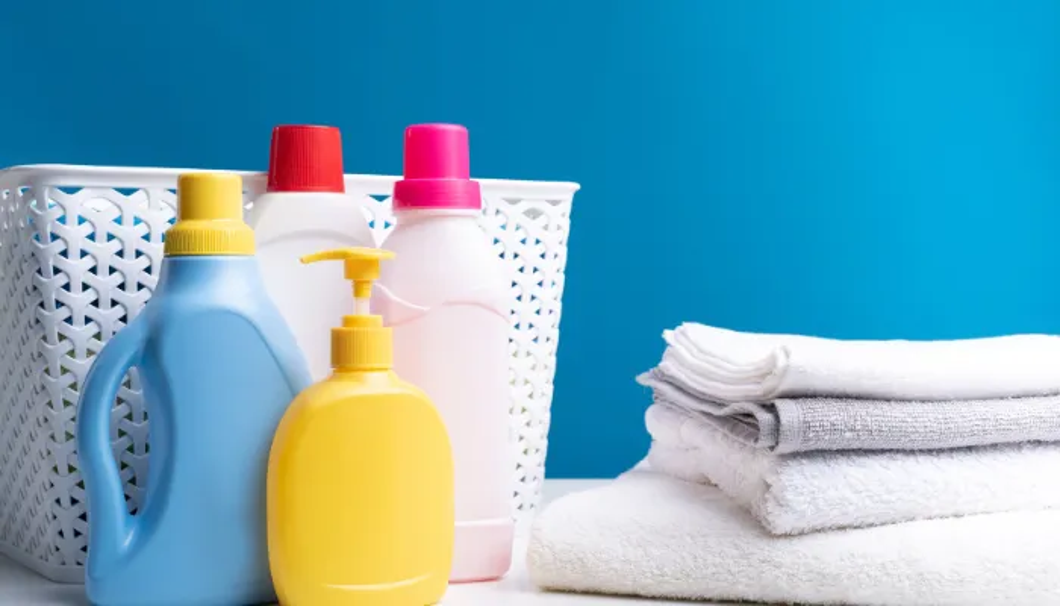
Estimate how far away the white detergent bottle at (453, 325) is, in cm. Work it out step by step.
Endpoints: (436, 123), (450, 581)
True size ~ 29.8 cm
Size in pixels = sqrt((450 - 436)**2 + (581 - 123)**2) = 458 px
Focal length ~ 1180 px
Depth = focal length * true size / size in pixels = 1180 * 29.8 / 458 = 76.8 cm
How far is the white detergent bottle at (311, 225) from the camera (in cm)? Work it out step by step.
Endpoints: (287, 124), (317, 380)
True size ~ 16.8 cm
Size in pixels = sqrt((317 - 287)**2 + (380 - 124)**2) = 258 px
Depth = focal length * true size / size in pixels = 1180 * 16.8 / 258 = 76.8 cm
